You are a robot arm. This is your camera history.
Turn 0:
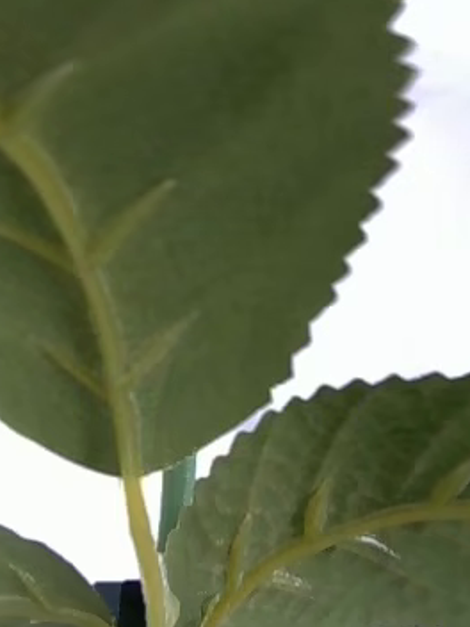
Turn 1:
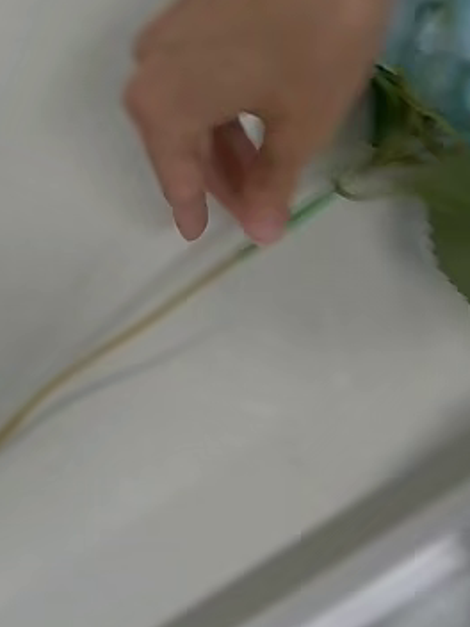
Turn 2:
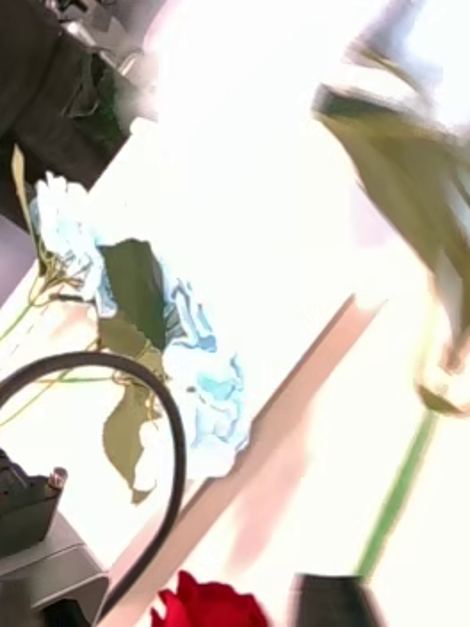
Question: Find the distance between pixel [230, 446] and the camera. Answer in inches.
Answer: 20.3 inches, roughly.

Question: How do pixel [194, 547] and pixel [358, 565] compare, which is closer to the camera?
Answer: Pixel [358, 565] is in front.

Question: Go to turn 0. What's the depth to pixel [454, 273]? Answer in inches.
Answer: 10.5 inches or so.

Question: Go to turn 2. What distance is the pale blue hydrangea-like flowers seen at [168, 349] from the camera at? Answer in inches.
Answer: That's 19.1 inches.

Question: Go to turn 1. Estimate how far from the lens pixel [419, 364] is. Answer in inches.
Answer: Estimated at 12.4 inches.

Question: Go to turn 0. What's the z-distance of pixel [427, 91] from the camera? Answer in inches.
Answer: 10.4 inches.

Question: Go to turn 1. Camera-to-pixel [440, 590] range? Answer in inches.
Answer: 11.8 inches or so.

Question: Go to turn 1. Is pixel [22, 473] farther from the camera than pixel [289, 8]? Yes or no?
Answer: yes

